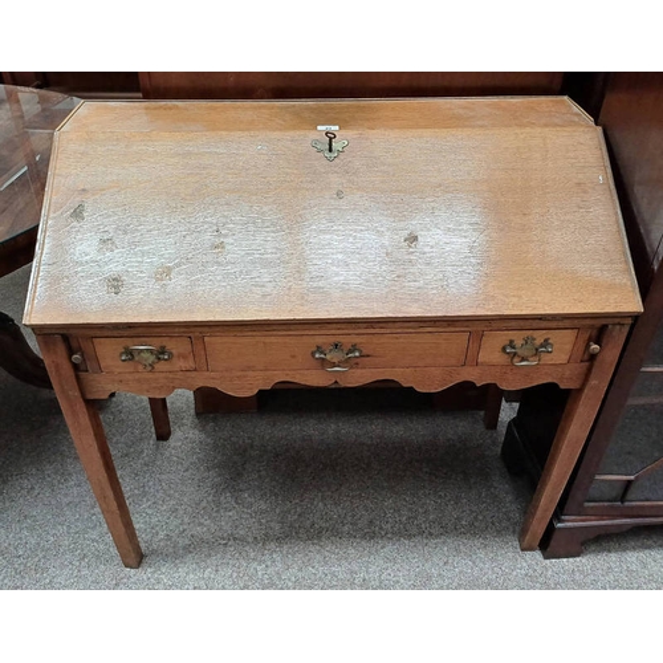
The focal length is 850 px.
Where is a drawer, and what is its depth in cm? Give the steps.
Pixel: (324, 342)
Opposite edges: (207, 353), (464, 348)
Size in the image = sqrt((464 - 207)**2 + (353 - 348)**2) = 257 px
Physical size ~ 44.7 cm
Depth = focal length * physical size / size in the image = 850 * 44.7 / 257 = 147.8 cm
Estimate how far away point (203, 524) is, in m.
1.946
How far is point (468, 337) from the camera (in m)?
1.471
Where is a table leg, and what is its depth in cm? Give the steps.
Pixel: (90, 447)
Opposite edges: (48, 336), (135, 566)
Size in the image = sqrt((135 - 48)**2 + (566 - 336)**2) = 246 px
Physical size ~ 46.2 cm
Depth = focal length * physical size / size in the image = 850 * 46.2 / 246 = 159.6 cm
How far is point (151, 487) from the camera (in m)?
2.040
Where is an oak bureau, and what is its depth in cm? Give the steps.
Pixel: (326, 256)
Opposite edges: (35, 267), (629, 256)
Size in the image = sqrt((629 - 35)**2 + (267 - 256)**2) = 594 px
Physical size ~ 103.6 cm
Depth = focal length * physical size / size in the image = 850 * 103.6 / 594 = 148.2 cm
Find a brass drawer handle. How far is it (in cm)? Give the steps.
Pixel: (527, 352)
Opposite edges: (503, 352), (552, 348)
Size in the image = sqrt((552 - 503)**2 + (352 - 348)**2) = 49 px
Physical size ~ 8.6 cm
Depth = focal length * physical size / size in the image = 850 * 8.6 / 49 = 149.2 cm
